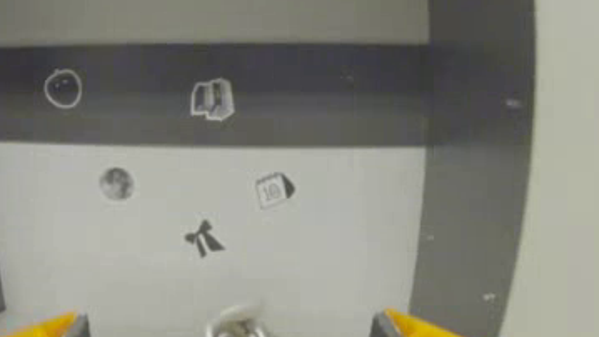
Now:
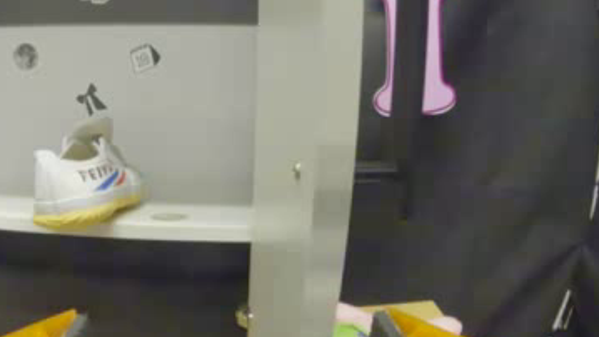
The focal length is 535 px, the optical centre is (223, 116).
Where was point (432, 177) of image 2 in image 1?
hidden
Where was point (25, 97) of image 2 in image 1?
[119, 235]
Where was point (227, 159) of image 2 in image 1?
[374, 306]
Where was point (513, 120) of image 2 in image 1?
out of view
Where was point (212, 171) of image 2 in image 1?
[355, 320]
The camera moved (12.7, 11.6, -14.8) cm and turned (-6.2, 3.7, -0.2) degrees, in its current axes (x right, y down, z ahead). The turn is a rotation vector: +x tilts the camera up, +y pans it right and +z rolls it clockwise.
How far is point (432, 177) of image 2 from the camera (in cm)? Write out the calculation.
Match in image 1: hidden, so can't triangulate
Depth by eye ≈ 100.0 cm
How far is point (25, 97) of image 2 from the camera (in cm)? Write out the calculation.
Match in image 1: (119, 235)
Lens distortion: too large to triangulate
Depth by eye ≈ 72.2 cm
